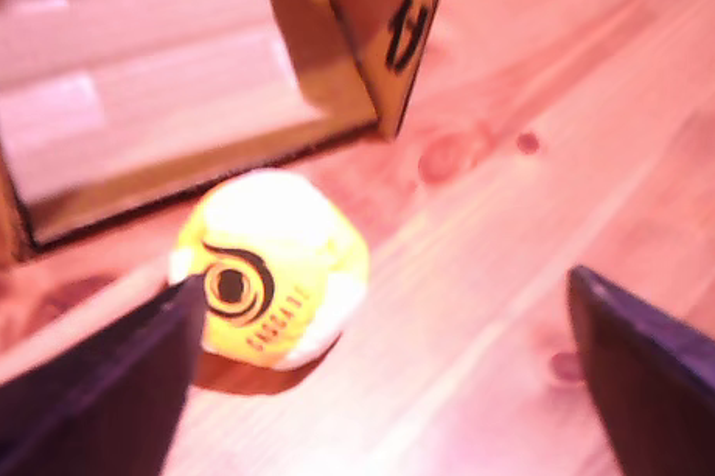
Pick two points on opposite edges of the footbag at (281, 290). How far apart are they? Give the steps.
Physical size ~ 5.5 cm
Edges: (197, 206), (334, 343)
Size in pixels = sqrt((334 - 197)**2 + (343 - 206)**2) = 194 px
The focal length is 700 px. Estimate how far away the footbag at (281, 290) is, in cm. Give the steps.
Distance = focal length * physical size / size in pixels = 700 * 5.5 / 194 = 19.8 cm
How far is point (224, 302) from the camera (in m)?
0.190
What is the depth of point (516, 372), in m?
0.232
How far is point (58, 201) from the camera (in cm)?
23.4
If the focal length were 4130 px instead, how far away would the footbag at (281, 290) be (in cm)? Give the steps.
Distance = focal length * physical size / size in pixels = 4130 * 5.5 / 194 = 117.1 cm
